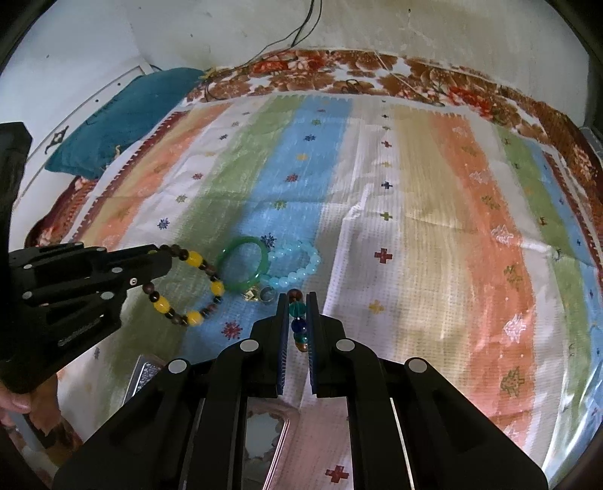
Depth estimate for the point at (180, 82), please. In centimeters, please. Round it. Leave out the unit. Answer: 64
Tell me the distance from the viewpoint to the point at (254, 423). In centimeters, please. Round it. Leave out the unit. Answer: 17
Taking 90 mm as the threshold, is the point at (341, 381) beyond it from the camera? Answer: No
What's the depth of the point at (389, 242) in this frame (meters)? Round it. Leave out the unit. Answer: 0.25
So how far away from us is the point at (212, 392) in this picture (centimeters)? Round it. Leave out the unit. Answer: 6
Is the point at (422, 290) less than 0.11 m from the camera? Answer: No
